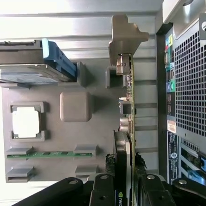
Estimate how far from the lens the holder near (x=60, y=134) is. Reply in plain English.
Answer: 319 millimetres or so.
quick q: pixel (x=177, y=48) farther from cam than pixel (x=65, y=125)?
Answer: No
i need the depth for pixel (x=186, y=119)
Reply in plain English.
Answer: The camera is 227 millimetres from pixel (x=186, y=119).
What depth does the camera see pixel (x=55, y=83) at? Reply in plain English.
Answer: It's roughly 308 millimetres from the lens.
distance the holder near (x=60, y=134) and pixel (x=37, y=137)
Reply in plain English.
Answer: 37 millimetres or so.
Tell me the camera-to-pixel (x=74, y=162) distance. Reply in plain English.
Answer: It's 319 millimetres away.
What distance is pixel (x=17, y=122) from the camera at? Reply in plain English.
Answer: 304 millimetres from the camera.
